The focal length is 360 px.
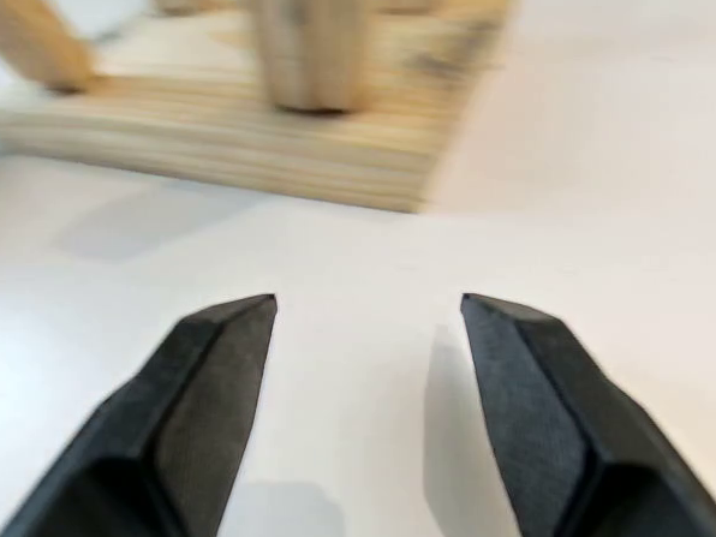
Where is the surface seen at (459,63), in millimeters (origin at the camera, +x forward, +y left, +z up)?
(183, -49, 98)

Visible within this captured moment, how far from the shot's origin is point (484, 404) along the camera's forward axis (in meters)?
0.082

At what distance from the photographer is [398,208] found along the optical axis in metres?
0.160

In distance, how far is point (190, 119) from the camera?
6.92 inches

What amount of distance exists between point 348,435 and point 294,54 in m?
0.137

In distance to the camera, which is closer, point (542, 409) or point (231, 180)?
point (542, 409)

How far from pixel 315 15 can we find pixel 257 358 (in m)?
0.118

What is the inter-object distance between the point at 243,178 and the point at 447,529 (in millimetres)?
163

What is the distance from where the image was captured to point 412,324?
0.397ft

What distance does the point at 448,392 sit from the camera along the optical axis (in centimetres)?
10.6

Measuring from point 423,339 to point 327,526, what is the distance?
0.059 meters

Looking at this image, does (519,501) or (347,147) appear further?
(347,147)

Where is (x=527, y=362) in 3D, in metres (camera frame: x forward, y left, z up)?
(0.064, -0.030, -0.017)

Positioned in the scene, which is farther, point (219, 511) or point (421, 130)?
point (421, 130)

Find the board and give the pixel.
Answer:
(268, 149)

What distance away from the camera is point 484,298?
92 mm

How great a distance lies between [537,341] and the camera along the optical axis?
0.066 metres

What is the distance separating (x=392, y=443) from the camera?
0.099m
